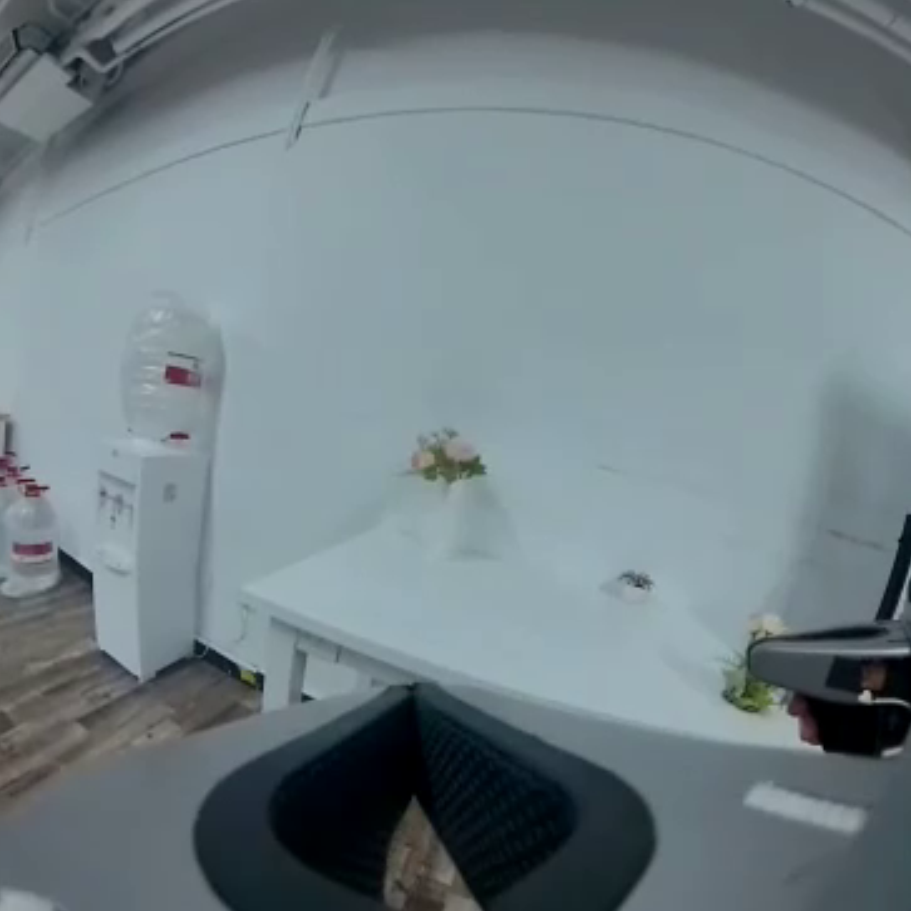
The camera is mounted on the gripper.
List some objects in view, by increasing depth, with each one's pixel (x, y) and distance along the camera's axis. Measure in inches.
1. wooden desk: [375, 603]; 23.4 in
2. flower bouquet: [442, 455]; 34.4 in
3. white flower vase: [458, 525]; 36.1 in
4. white water dispenser: [151, 498]; 41.9 in

